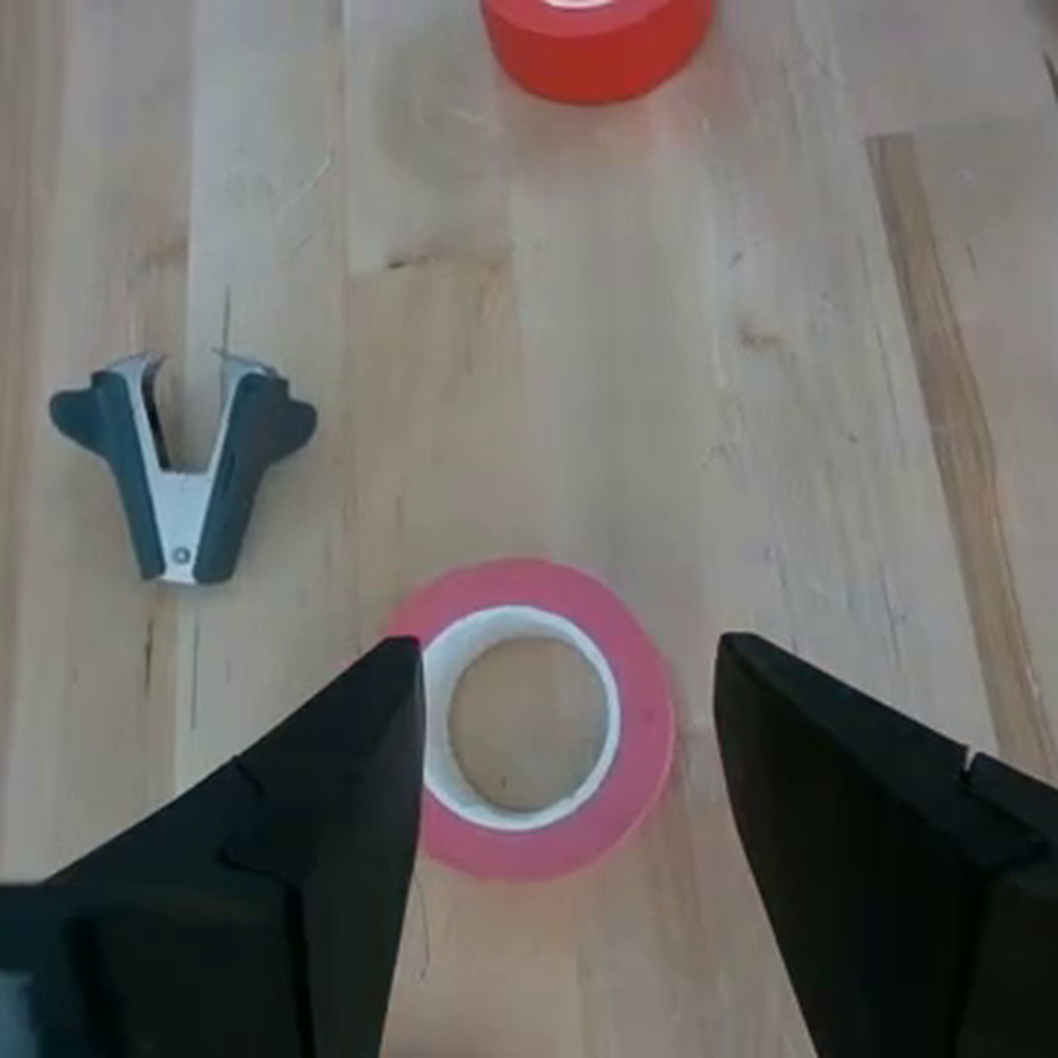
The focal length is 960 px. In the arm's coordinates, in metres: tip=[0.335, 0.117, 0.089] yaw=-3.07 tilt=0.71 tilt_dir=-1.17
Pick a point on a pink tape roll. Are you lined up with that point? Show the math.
Pink tape roll: pixel (501, 601)
Where the gripper would land if lowered straight down: (667, 746)
Gap right in the picture ≈ -0.031 m
Gap up in the picture ≈ 0.028 m
Picture right, in the arm's axes = (cos(yaw), sin(yaw)) = (cos(-3.07), sin(-3.07)) = (-0.997, -0.072)
Picture up, in the arm's axes = (-sin(yaw), cos(yaw)) = (0.072, -0.997)
Move = gap right * picture right + gap up * picture up = -0.031 * (-0.997, -0.072) + 0.028 * (0.072, -0.997) = (0.033, -0.026) m
New position = tip + move = (0.335, 0.117) + (0.033, -0.026) = (0.368, 0.091) m
Distance to move = sqrt(0.033^2 + (-0.026)^2) = 0.042 m
Lined up (within 0.02 m)? 0.042 >= 0.02, so no
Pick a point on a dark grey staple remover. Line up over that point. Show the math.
Dark grey staple remover: pixel (189, 504)
Where the gripper would land if lowered straight down: (667, 746)
Gap right in the picture ≈ -0.107 m
Gap up in the picture ≈ 0.056 m
Picture right, in the arm's axes = (cos(yaw), sin(yaw)) = (cos(-3.07), sin(-3.07)) = (-0.997, -0.072)
Picture up, in the arm's axes = (-sin(yaw), cos(yaw)) = (0.072, -0.997)
Move = gap right * picture right + gap up * picture up = -0.107 * (-0.997, -0.072) + 0.056 * (0.072, -0.997) = (0.111, -0.048) m
New position = tip + move = (0.335, 0.117) + (0.111, -0.048) = (0.446, 0.069) m
Distance to move = sqrt(0.111^2 + (-0.048)^2) = 0.121 m
Lined up before the move (within 0.02 m)? 0.121 >= 0.02, so no
